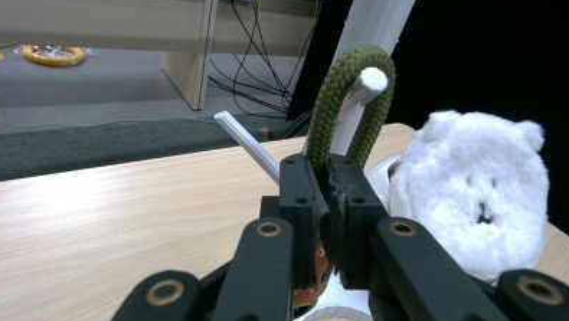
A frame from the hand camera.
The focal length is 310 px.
Input: Would you say point (382,30) or point (190,243) is farther from the camera? Answer in a sentence.
Output: Point (190,243) is farther.
Input: What's the camera's distance to the white peg at pixel (368,81)? (in cm) Answer in a sentence.
Output: The white peg at pixel (368,81) sits about 9.2 cm away.
Input: Please verify whether the lens is less than 20 cm from point (48,255). True or false?
Output: false
Input: Which object has the greater depth, point (124,91) or point (321,55)? Tell me briefly.
Output: Point (124,91).
